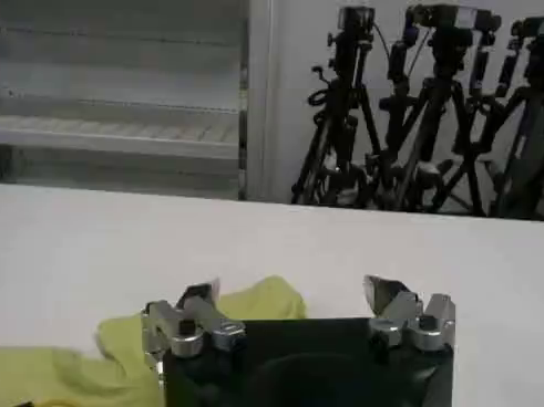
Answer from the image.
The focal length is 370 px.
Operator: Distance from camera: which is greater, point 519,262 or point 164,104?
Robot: Point 164,104 is the farther one.
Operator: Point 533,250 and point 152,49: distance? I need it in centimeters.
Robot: I get 117.7 centimetres.
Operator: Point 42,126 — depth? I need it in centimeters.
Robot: It's roughly 97.9 centimetres from the lens.
